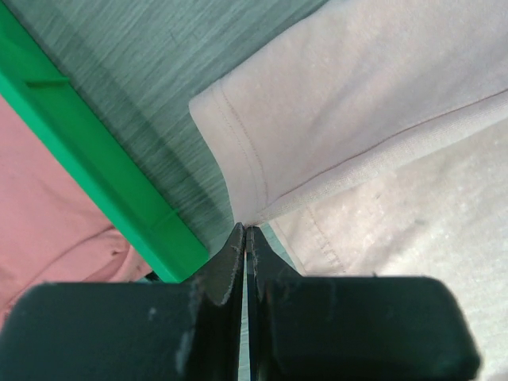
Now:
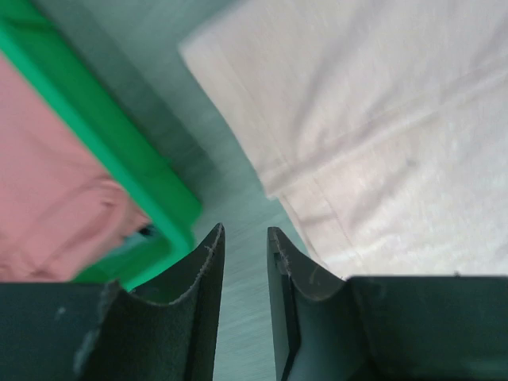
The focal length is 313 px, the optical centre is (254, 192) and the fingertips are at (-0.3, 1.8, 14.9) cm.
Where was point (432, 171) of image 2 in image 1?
[441, 230]
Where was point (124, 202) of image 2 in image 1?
[131, 251]
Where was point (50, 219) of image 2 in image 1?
[61, 264]
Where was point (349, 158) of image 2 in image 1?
[357, 214]
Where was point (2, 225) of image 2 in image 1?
[13, 267]
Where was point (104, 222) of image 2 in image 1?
[113, 270]
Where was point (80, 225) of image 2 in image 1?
[90, 270]
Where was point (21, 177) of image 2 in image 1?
[36, 224]
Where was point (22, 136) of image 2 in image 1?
[38, 186]
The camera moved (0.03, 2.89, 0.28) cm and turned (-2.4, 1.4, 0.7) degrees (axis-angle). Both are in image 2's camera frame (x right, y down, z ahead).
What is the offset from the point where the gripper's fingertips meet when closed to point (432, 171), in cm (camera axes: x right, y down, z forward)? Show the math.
Same point in image 1: (441, 230)
Lens distortion: small
Corrected for the turn = (441, 230) rotated by (2.4, -1.4, -0.7) degrees = (430, 214)
Disparity in y = 214 - 171 = 43 px
Pixels from centre = 214 - 192 = 22 px
Depth = (focal length * move down - pixels from centre * move ahead) / disparity = (313 * 2.89 - 22 * 0.28) / 43 = (904.57 - 6.16) / 43 = 898.41 / 43 = 20.9 cm
Right of the camera = (x - centre x) * depth / focal length = (432 - 254) * 20.9 / 313 = 11.9 cm
Down from the camera = (y - centre y) * depth / focal length = (171 - 192) * 20.9 / 313 = -1.4 cm
From the fingertips = (right, down, depth) - fingertips = (11.9, -1.4, 20.9) - (-0.3, 1.8, 14.9) = (12.2, -3.2, 6.0) cm
Would the fingertips close on that exact spot? no
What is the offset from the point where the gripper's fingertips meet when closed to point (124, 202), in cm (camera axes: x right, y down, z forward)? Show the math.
Same point in image 1: (131, 251)
Lens distortion: small
Corrected for the turn = (131, 251) rotated by (2.4, -1.4, -0.7) degrees = (124, 240)
Disparity in y = 240 - 202 = 38 px
Pixels from centre = 240 - 192 = 48 px
Depth = (focal length * move down - pixels from centre * move ahead) / disparity = (313 * 2.89 - 48 * 0.28) / 38 = (904.57 - 13.44) / 38 = 891.13 / 38 = 23.5 cm
Right of the camera = (x - centre x) * depth / focal length = (124 - 254) * 23.5 / 313 = -9.8 cm
Down from the camera = (y - centre y) * depth / focal length = (202 - 192) * 23.5 / 313 = 0.8 cm
From the fingertips = (right, down, depth) - fingertips = (-9.8, 0.8, 23.5) - (-0.3, 1.8, 14.9) = (-9.5, -1.0, 8.6) cm
Would the fingertips close on that exact spot? no
